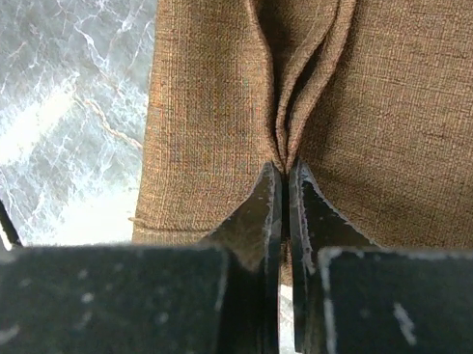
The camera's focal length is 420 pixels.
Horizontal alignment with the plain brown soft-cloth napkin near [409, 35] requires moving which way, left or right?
Right.
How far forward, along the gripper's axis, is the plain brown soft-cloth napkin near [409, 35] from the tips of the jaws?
1.0 in.
